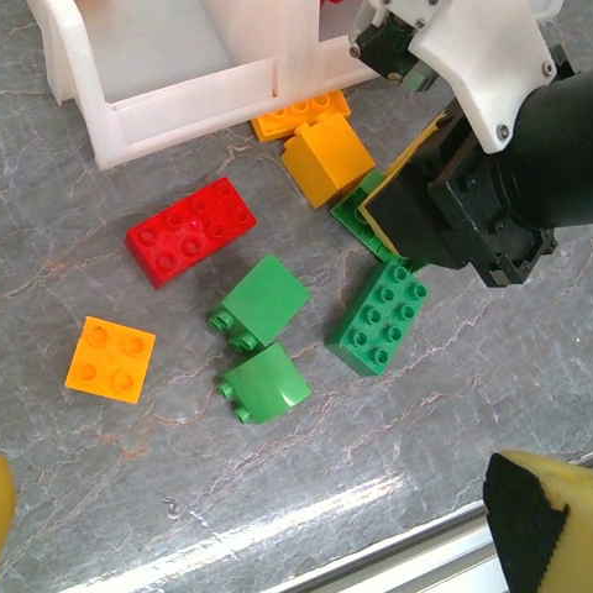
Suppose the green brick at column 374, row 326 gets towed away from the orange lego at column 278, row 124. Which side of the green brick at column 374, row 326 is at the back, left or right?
left
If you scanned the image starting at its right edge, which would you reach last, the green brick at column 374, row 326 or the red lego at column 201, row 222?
the red lego
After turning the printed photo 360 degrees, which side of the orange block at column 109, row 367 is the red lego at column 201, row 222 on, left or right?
right
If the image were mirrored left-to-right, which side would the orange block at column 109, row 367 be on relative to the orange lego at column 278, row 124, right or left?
right
